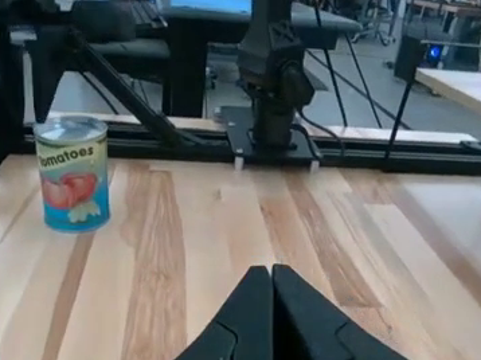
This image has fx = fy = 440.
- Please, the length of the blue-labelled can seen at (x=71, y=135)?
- 0.115 m
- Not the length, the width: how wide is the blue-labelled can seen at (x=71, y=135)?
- 0.061 m
